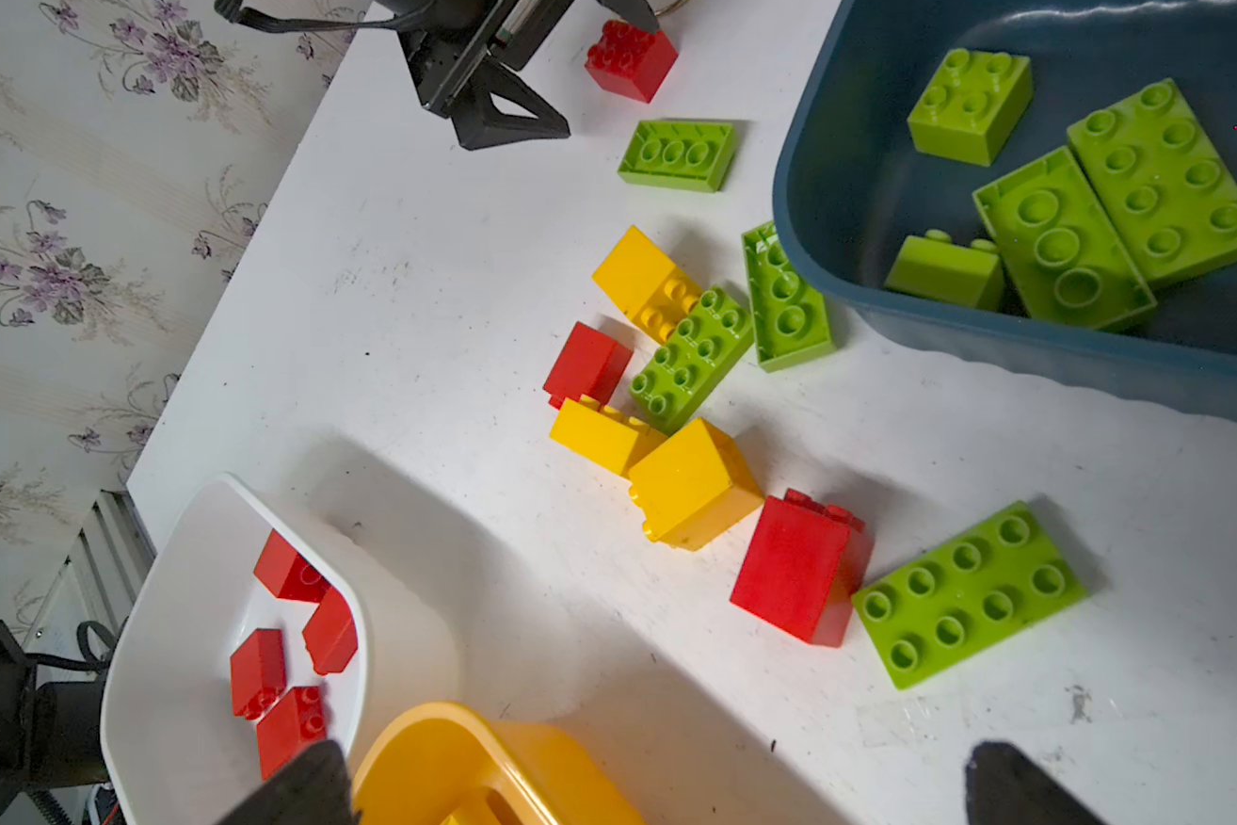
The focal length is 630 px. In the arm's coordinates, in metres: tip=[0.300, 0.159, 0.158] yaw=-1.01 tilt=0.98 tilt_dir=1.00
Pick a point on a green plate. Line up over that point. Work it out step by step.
Green plate: pixel (964, 596)
Where the gripper would land: (887, 725)
Offset right in the picture ≈ 0.032 m
Offset up in the picture ≈ 0.036 m
Picture right, in the arm's axes = (cos(yaw), sin(yaw)) = (cos(-1.01), sin(-1.01)) = (0.532, -0.847)
Picture up, in the arm's axes = (-sin(yaw), cos(yaw)) = (0.847, 0.532)
Move = offset right × picture right + offset up × picture up = 0.032 × (0.532, -0.847) + 0.036 × (0.847, 0.532) = (0.048, -0.008) m
Target = tip + move = (0.300, 0.159) + (0.048, -0.008) = (0.348, 0.151) m
Distance to move = √(0.048² + (-0.008)²) = 0.049 m
Lined up before moving (within 0.02 m)? 0.049 ≥ 0.02, so no
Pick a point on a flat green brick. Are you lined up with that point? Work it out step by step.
Flat green brick: pixel (677, 155)
Where the gripper would land: (887, 725)
Offset right in the picture ≈ -0.071 m
Offset up in the picture ≈ 0.256 m
Picture right, in the arm's axes = (cos(yaw), sin(yaw)) = (cos(-1.01), sin(-1.01)) = (0.532, -0.847)
Picture up, in the arm's axes = (-sin(yaw), cos(yaw)) = (0.847, 0.532)
Move = offset right × picture right + offset up × picture up = -0.071 × (0.532, -0.847) + 0.256 × (0.847, 0.532) = (0.179, 0.196) m
Target = tip + move = (0.300, 0.159) + (0.179, 0.196) = (0.479, 0.355) m
Distance to move = √(0.179² + 0.196²) = 0.265 m
Lined up (within 0.02 m)? 0.265 ≥ 0.02, so no
